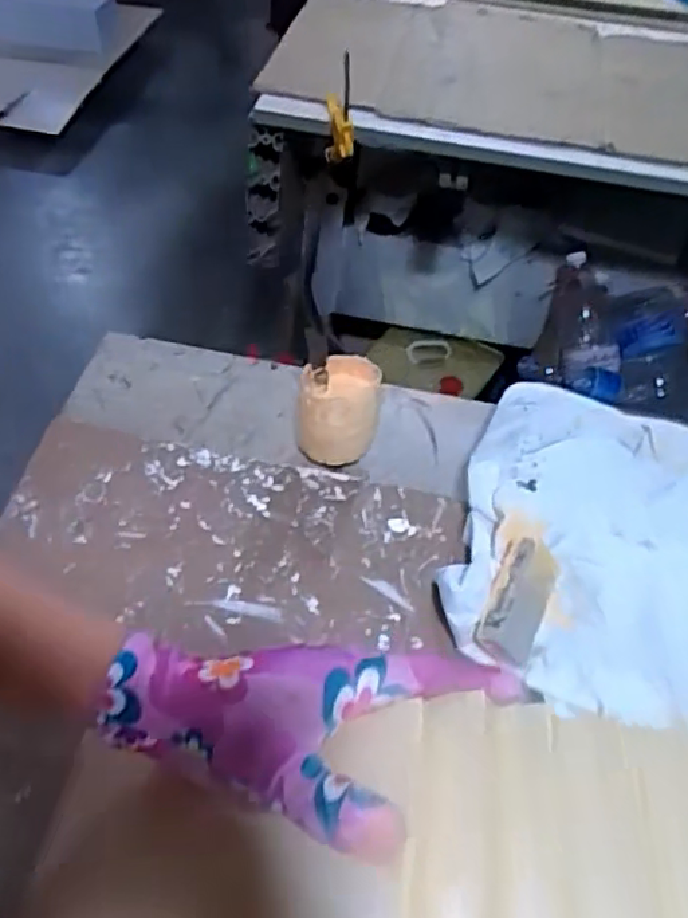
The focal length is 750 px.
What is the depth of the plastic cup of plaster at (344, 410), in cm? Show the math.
Edges: (338, 355), (338, 467)
Real size ~ 8.1 cm
Size in pixels = 467 - 355 = 112 px
Depth = focal length * real size / size in pixels = 750 * 8.1 / 112 = 54.2 cm
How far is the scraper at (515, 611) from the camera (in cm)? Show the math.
Edges: (539, 542), (495, 660)
Real size ~ 7.4 cm
Size in pixels = sqrt((539 - 495)**2 + (660 - 542)**2) = 126 px
Depth = focal length * real size / size in pixels = 750 * 7.4 / 126 = 44.0 cm
